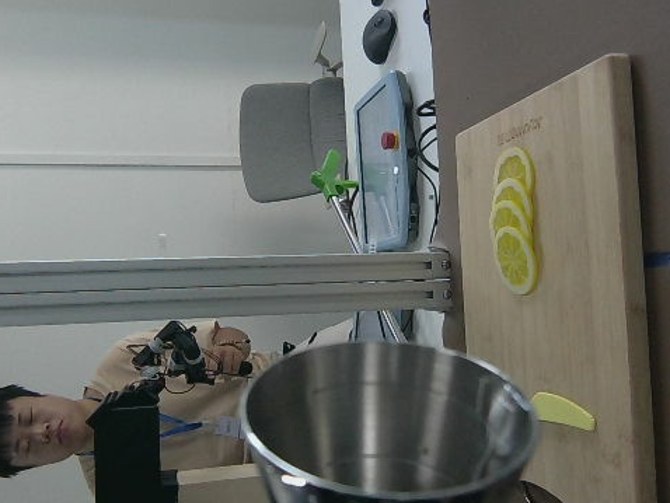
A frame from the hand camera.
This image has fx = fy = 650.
Question: If I'm looking through this camera, how far away is the spot at (236, 276)?
a. 381 mm
b. 664 mm
Answer: b.

Question: Depth ordering question: the spot at (331, 133) in front of the spot at (224, 133) relative to the camera?
a. No
b. Yes
Answer: b.

Question: what depth is the spot at (452, 237) at
a. 325 mm
b. 713 mm
Answer: b.

